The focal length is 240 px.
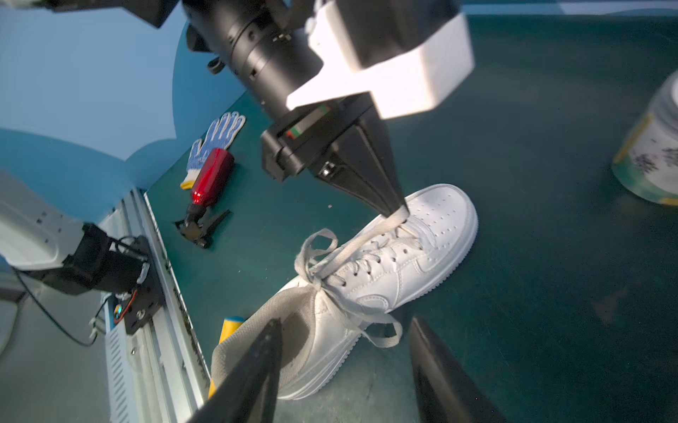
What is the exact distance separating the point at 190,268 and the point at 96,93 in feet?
1.52

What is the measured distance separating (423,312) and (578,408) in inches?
4.82

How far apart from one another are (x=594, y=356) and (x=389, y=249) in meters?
0.18

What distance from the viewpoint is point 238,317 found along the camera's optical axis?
333 millimetres

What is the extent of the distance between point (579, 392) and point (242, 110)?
735 millimetres

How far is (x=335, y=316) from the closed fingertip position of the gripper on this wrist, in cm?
11.6

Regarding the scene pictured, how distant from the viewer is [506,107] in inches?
13.26

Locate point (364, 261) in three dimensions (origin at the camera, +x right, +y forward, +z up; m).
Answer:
(0.022, 0.221, -0.059)

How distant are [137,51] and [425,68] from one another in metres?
0.74

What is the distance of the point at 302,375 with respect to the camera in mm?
200

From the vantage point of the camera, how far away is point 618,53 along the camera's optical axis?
311 mm

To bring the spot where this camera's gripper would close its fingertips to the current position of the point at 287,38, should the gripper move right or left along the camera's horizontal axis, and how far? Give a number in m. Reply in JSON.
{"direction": "left", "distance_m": 0.034}

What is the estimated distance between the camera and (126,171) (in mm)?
634

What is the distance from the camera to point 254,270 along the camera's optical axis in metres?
0.36

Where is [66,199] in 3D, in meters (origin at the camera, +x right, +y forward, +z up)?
(-0.677, 0.584, -0.016)

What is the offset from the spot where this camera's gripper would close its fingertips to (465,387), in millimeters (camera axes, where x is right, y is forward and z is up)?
(33, -34, 4)

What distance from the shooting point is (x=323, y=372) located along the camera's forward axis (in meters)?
0.23

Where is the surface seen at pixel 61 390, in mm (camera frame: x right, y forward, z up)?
(-456, 390, -303)

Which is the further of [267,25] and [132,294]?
[132,294]

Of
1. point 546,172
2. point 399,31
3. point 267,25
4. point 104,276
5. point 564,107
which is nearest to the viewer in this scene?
point 399,31

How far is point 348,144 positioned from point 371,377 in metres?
0.23

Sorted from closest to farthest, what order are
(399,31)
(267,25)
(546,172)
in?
(399,31), (267,25), (546,172)

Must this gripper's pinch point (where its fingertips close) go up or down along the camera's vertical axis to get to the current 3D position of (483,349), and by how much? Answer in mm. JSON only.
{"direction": "down", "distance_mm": 85}

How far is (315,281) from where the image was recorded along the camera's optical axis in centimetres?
20.6

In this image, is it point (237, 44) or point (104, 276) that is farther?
point (104, 276)

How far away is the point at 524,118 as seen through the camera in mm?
317
